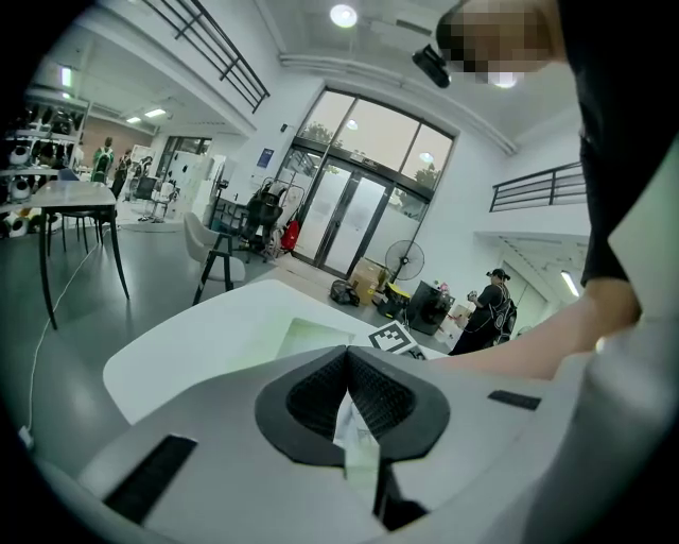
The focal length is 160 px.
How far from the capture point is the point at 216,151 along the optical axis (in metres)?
2.87

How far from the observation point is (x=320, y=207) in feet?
11.04

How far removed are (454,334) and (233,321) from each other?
3.62 meters

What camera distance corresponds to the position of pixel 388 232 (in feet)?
11.12

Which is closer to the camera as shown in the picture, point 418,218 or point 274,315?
point 274,315

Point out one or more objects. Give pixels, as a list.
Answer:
- table (190, 341)

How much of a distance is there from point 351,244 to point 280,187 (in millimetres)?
1902

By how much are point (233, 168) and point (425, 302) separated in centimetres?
503.4

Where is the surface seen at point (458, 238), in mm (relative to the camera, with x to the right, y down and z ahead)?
(2525, -691, 3028)

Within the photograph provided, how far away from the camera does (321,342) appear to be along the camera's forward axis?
393mm

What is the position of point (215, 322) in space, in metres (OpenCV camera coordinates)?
(-0.283, 0.116, 0.292)

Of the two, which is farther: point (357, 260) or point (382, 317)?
point (357, 260)

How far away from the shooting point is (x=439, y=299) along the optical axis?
259.9 cm

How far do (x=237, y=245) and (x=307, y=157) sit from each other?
97.10 inches

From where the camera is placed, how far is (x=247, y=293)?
1.471ft

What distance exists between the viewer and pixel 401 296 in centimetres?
253.5

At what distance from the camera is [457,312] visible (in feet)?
10.86

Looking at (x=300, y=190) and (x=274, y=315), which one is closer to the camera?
(x=274, y=315)
